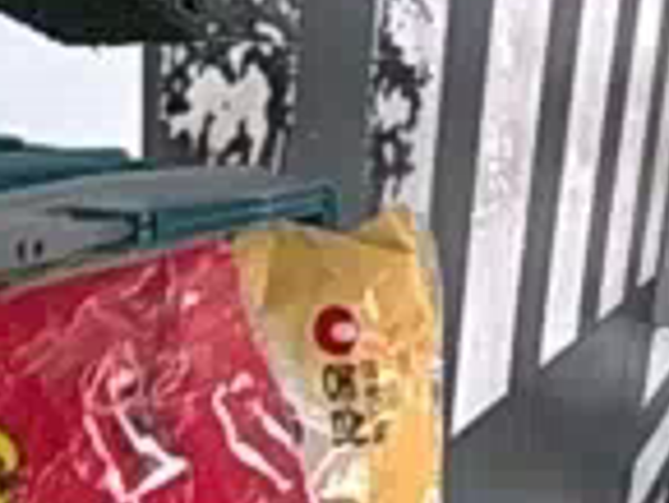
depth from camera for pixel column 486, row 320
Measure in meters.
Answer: Depth: 3.392 meters.
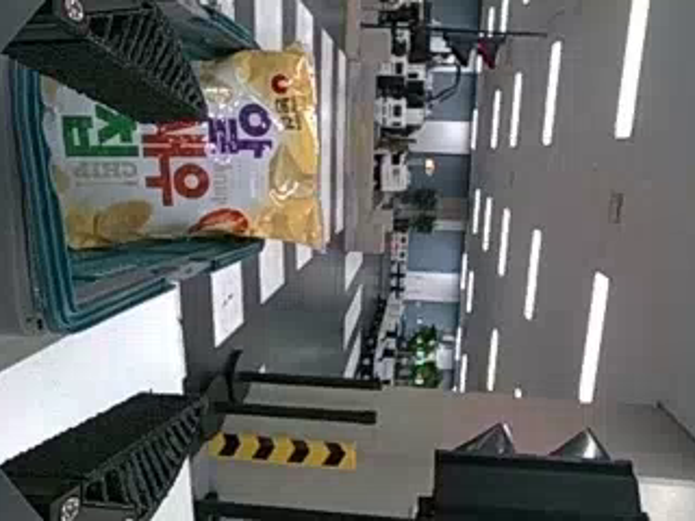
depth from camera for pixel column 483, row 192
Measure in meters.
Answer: Depth: 10.861 meters.
